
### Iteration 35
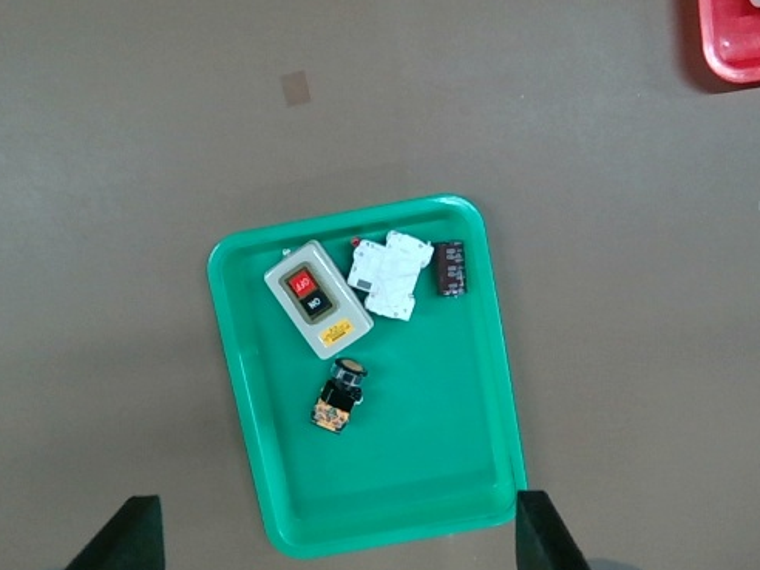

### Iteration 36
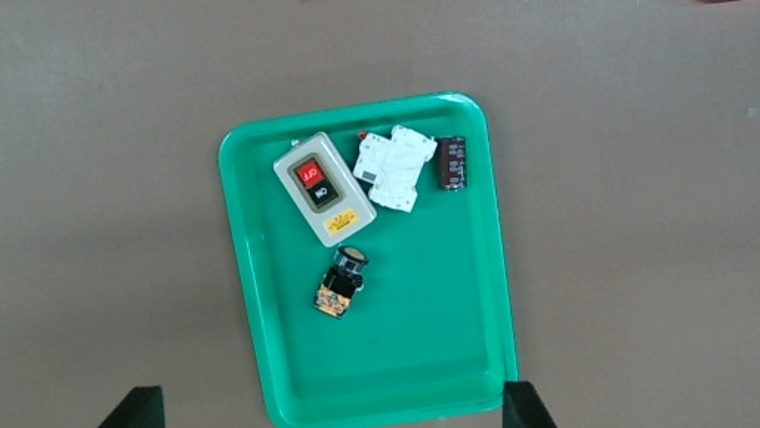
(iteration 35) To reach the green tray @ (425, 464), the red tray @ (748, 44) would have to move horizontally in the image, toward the left.
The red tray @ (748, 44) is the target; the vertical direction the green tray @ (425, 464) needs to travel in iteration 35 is up.
